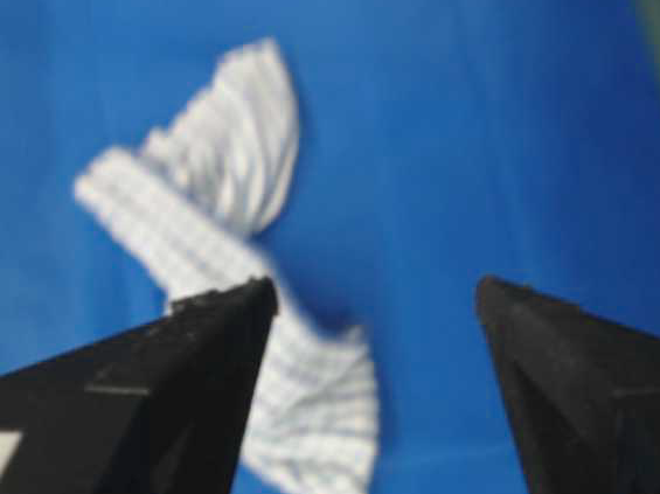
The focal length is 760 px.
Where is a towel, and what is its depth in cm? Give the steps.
Location: (182, 197)
Endpoints: (174, 119), (376, 439)
Size in the image = √((376 - 174)² + (439 - 119)²) = 378 px
Actual size ≈ 25.6 cm
Depth = focal length · actual size / size in the image = 760 · 25.6 / 378 = 51.5 cm
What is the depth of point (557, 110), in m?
0.581
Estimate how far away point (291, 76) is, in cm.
55.3
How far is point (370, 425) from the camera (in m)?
0.472
